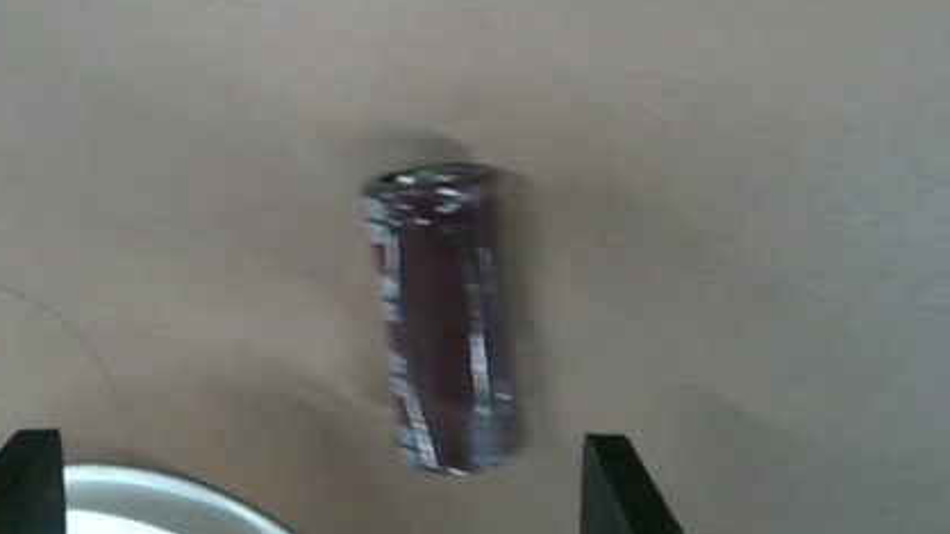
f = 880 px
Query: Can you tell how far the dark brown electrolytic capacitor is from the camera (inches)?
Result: 7.1
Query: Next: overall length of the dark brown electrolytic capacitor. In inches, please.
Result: 2.6
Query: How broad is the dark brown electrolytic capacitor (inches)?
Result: 1.0
